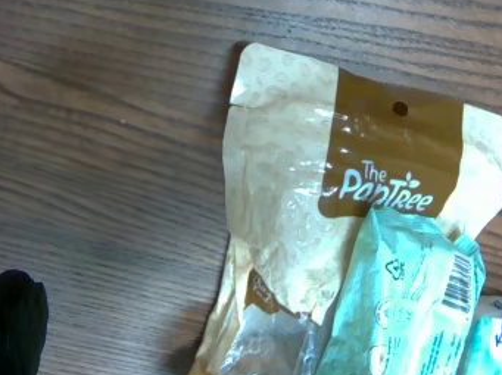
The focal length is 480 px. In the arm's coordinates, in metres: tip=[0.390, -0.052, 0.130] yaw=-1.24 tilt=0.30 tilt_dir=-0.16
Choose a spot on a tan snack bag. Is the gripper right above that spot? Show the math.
Tan snack bag: at (346, 144)
Spot straight below the gripper: (231, 163)
Error right in the picture ≈ 0.047 m
Error up in the picture ≈ 0.008 m
Picture right, in the arm's axes = (cos(yaw), sin(yaw)) = (cos(-1.24), sin(-1.24)) = (0.325, -0.946)
Picture up, in the arm's axes = (-sin(yaw), cos(yaw)) = (0.946, 0.325)
Move = error right × picture right + error up × picture up = 0.047 × (0.325, -0.946) + 0.008 × (0.946, 0.325) = (0.023, -0.042) m
Target = tip + move = (0.390, -0.052) + (0.023, -0.042) = (0.413, -0.094) m
Distance to move = √(0.023² + (-0.042)²) = 0.048 m
Lined up (within 0.02 m)? 0.048 ≥ 0.02, so no
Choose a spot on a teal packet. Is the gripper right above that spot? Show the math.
Teal packet: at (414, 281)
Spot straight below the gripper: (231, 163)
Error right in the picture ≈ 0.075 m
Error up in the picture ≈ -0.049 m
Picture right, in the arm's axes = (cos(yaw), sin(yaw)) = (cos(-1.24), sin(-1.24)) = (0.325, -0.946)
Picture up, in the arm's axes = (-sin(yaw), cos(yaw)) = (0.946, 0.325)
Move = error right × picture right + error up × picture up = 0.075 × (0.325, -0.946) + (-0.049) × (0.946, 0.325) = (-0.022, -0.087) m
Target = tip + move = (0.390, -0.052) + (-0.022, -0.087) = (0.368, -0.139) m
Distance to move = √((-0.022)² + (-0.087)²) = 0.090 m
Lined up (within 0.02 m)? 0.090 ≥ 0.02, so no
